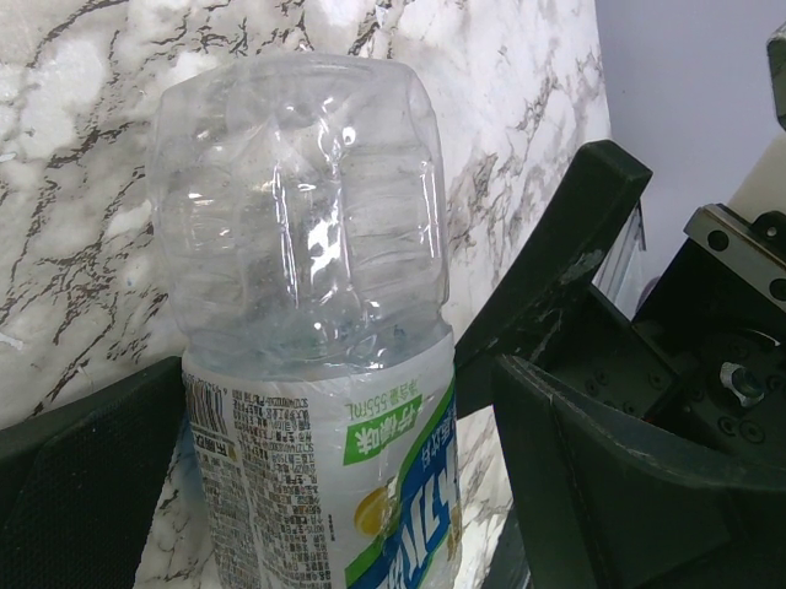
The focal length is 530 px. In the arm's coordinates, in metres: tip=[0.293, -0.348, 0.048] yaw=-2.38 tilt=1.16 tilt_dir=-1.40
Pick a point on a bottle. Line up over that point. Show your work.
Bottle: at (367, 426)
Spot straight below the gripper: (337, 367)
Gap right in the image ≈ -0.020 m, after correcting for the viewing angle (in raw pixels, the point is right of the landing spot)
Gap up in the image ≈ -0.009 m
Image right, in the arm's axes = (cos(yaw), sin(yaw)) = (cos(-2.38), sin(-2.38)) = (-0.724, -0.690)
Image up, in the arm's axes = (-sin(yaw), cos(yaw)) = (0.690, -0.724)
Move = gap right × image right + gap up × image up = -0.020 × (-0.724, -0.690) + (-0.009) × (0.690, -0.724) = (0.008, 0.020) m
Goal = tip + move = (0.293, -0.348) + (0.008, 0.020) = (0.301, -0.328) m
Length of the move = √(0.008² + 0.020²) = 0.022 m
Lined up to begin with (within 0.02 m)? 0.022 ≥ 0.02, so no
